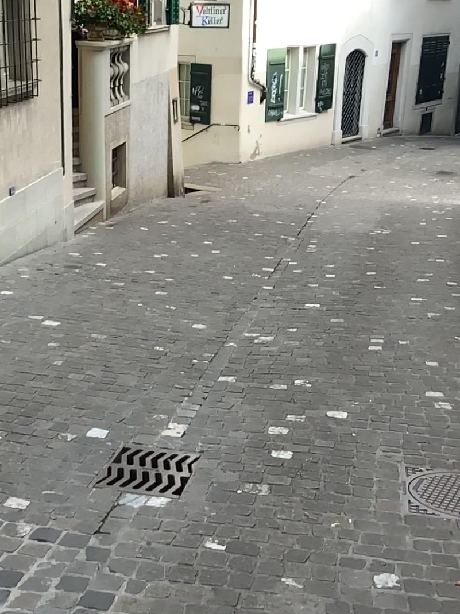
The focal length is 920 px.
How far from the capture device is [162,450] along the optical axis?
4.14 meters

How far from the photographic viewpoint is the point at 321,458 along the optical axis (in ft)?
13.5

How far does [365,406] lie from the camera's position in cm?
476

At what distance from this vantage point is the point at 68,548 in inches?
125

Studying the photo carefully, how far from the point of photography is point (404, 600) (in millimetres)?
2972

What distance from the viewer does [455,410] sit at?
4754 millimetres

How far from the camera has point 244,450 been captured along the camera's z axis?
419 cm

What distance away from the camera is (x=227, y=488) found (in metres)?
3.77
